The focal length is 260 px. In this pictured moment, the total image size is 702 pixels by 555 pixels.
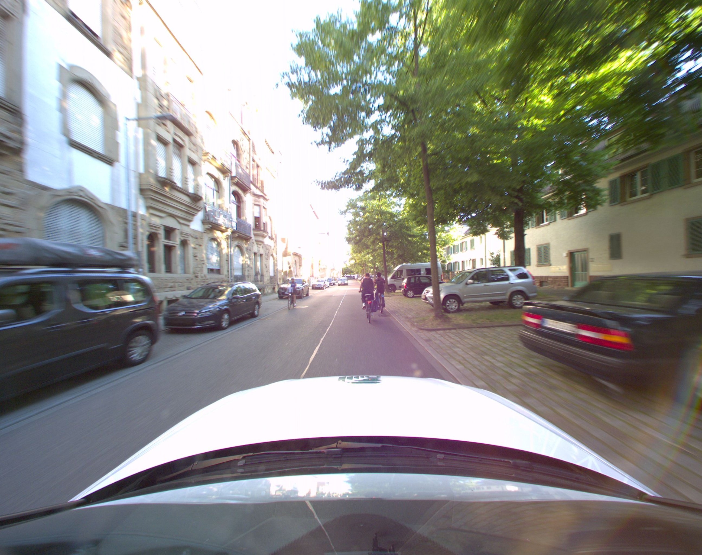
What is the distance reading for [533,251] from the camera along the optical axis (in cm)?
1982

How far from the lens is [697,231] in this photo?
33.8 ft

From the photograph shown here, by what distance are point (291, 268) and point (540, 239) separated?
26.4 metres

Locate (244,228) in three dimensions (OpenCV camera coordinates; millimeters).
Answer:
(-7838, -3315, 18421)

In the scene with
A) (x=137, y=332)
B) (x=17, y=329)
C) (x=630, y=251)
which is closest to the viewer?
(x=17, y=329)

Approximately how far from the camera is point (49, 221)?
23.5 feet

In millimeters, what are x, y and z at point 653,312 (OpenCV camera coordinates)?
(3212, 392, 2834)

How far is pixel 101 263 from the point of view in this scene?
4.65 meters

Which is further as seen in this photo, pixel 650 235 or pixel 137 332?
pixel 650 235

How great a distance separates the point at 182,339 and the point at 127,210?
5.68 metres

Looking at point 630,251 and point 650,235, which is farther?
point 630,251

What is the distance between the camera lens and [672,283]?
9.94ft

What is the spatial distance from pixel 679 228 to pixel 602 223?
3.53 m

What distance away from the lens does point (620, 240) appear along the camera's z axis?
1328 centimetres

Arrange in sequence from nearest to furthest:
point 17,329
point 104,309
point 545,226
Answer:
1. point 17,329
2. point 104,309
3. point 545,226

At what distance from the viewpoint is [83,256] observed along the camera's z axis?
4.31m

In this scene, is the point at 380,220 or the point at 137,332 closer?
the point at 137,332

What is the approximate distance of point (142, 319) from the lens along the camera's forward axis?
5.15m

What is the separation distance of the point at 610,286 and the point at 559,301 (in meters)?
0.60

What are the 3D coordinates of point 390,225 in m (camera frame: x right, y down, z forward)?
(2.68, -3.86, 20.40)

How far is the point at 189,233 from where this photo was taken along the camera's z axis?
12952mm

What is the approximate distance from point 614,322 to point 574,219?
1737 cm

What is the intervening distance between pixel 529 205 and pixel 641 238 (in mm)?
5153
